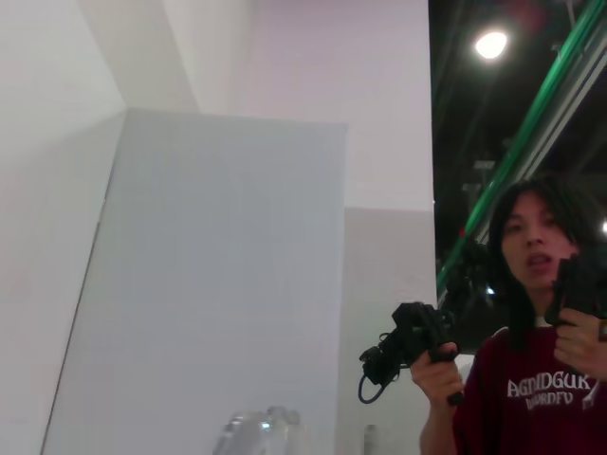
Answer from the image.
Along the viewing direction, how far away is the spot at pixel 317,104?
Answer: 2081 mm
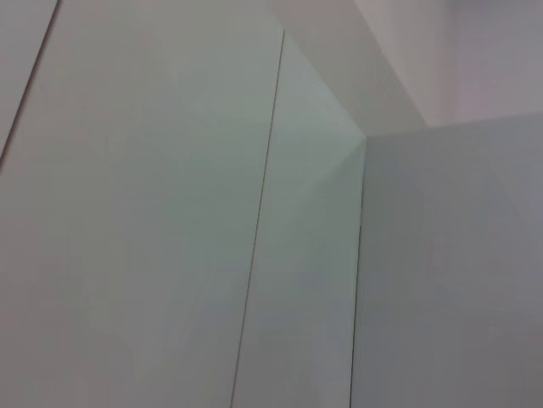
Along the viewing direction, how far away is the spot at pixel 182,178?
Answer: 623 mm
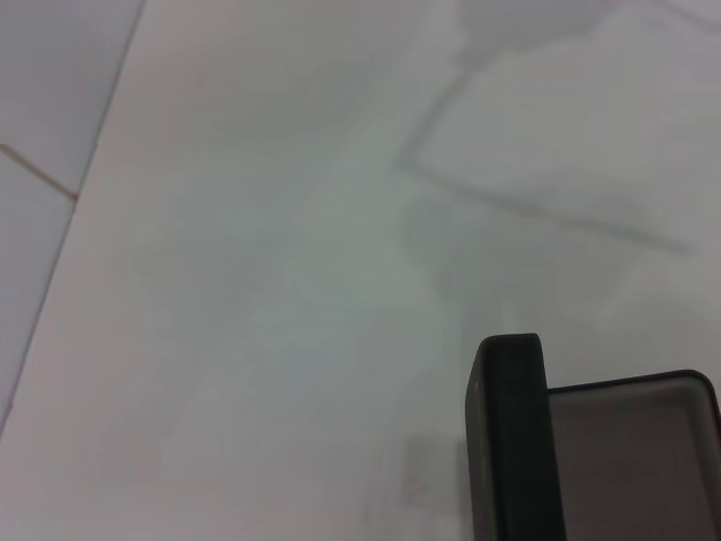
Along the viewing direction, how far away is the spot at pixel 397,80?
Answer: 382 mm
